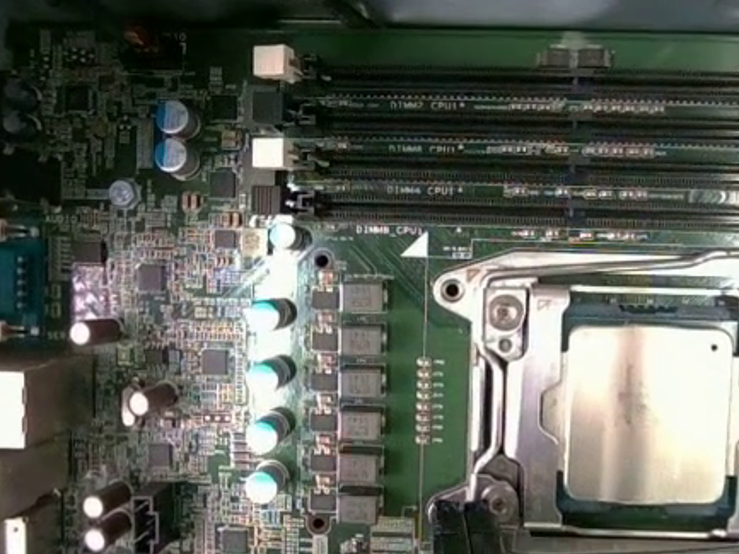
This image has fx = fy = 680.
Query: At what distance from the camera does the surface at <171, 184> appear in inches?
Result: 6.9 inches
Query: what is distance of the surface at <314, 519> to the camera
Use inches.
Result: 6.8 inches
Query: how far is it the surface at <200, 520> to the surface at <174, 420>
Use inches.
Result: 1.1 inches
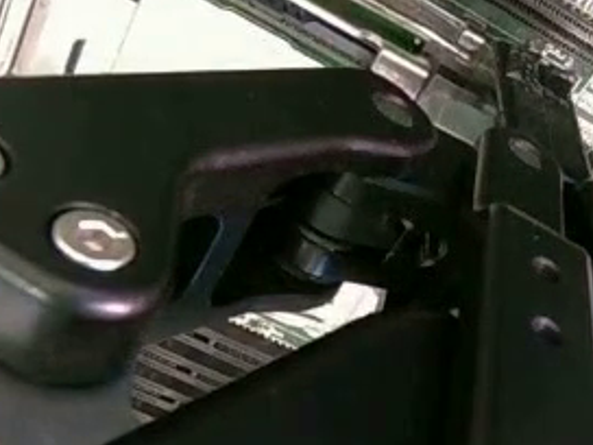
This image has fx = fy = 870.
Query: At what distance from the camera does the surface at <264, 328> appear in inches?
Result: 7.8 inches
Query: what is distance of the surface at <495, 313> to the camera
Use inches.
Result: 3.4 inches
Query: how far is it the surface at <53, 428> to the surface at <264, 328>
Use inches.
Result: 4.9 inches
